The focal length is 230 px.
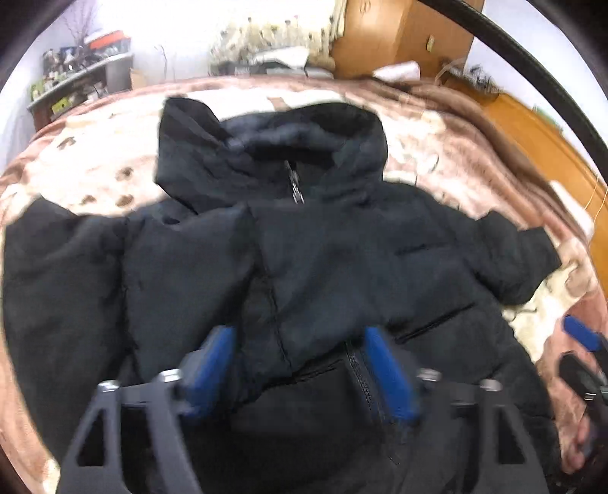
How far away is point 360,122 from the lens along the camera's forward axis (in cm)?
26.8

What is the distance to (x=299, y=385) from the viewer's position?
0.468 feet

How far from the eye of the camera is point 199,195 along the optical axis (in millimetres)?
208

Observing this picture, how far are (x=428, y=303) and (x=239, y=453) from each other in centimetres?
20.0

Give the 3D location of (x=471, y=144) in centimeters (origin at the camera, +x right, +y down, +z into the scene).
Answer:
(51.8, -36.6, 50.0)

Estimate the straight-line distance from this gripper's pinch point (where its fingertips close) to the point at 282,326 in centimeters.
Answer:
3.6

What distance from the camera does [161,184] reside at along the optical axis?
8.55 inches

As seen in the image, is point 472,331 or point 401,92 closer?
point 472,331

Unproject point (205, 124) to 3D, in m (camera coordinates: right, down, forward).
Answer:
(-0.120, -0.176, 0.236)

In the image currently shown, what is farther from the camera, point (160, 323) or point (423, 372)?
point (160, 323)

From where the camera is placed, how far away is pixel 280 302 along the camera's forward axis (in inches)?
6.75

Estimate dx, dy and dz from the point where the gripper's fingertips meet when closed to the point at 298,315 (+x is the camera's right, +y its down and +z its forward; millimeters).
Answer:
(-2, 3, 40)

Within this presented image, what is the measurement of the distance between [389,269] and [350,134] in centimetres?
18.3

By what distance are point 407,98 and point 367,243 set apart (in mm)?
874

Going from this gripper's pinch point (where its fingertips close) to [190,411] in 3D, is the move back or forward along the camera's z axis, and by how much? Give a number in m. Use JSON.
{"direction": "back", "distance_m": 0.074}

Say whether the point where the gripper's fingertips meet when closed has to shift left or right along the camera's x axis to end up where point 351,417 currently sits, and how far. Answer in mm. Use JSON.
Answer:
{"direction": "right", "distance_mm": 35}

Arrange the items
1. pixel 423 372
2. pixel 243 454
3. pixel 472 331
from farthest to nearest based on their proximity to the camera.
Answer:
pixel 472 331 > pixel 243 454 > pixel 423 372

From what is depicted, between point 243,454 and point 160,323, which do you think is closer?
point 243,454

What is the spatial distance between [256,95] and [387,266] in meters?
0.667

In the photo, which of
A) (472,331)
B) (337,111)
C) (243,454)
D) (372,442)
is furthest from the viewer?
(337,111)

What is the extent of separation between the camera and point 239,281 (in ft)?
0.510

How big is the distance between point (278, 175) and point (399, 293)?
16.7cm

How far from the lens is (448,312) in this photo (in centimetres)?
19.5

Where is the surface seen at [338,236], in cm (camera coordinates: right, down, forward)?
(3.5, -2.7, 21.9)

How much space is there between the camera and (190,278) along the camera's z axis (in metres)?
0.143

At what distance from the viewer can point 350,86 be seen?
2.605 feet

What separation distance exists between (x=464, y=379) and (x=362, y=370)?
0.338ft
